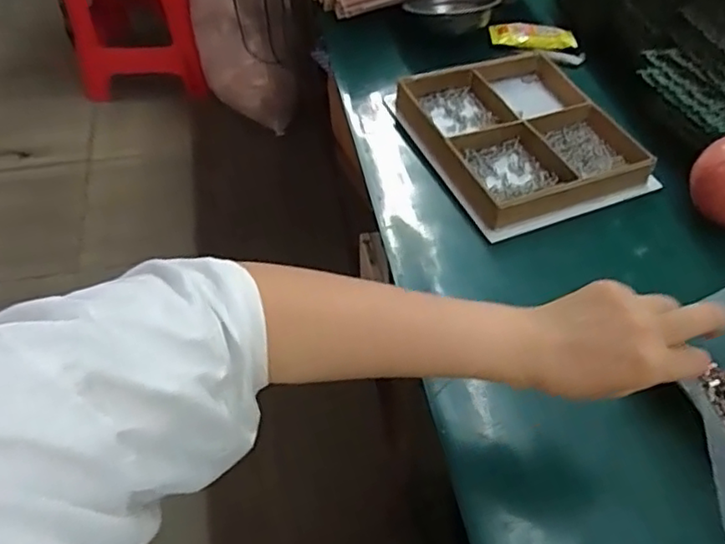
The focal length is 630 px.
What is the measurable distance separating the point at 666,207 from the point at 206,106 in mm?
1433

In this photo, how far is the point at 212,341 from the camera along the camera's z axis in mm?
328

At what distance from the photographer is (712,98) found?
632mm

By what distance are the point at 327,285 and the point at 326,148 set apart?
1.305 m

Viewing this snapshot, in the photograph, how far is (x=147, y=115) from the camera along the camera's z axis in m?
1.783

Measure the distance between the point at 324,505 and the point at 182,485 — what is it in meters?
0.869

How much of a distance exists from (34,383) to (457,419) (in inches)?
12.65

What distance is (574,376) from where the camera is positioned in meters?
0.373

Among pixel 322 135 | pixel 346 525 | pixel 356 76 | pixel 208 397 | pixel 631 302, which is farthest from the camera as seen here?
pixel 322 135

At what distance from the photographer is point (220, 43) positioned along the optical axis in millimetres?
1675

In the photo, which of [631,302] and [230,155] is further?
[230,155]

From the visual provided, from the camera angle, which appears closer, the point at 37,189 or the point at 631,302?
the point at 631,302

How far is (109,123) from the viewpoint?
177.8 cm

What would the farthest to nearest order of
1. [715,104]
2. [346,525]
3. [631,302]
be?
[346,525]
[715,104]
[631,302]

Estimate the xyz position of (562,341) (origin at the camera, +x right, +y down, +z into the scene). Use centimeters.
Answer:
(12.3, 4.2, 37.5)

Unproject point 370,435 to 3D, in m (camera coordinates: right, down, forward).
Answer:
(0.016, 0.306, 1.174)

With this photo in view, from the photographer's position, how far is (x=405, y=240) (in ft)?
1.968

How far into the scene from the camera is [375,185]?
25.31 inches

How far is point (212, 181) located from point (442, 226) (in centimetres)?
118.9

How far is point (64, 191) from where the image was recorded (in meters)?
1.673

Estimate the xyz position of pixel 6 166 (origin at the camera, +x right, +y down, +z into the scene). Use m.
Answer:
(-0.906, -0.270, 1.679)

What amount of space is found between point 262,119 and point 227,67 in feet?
0.521
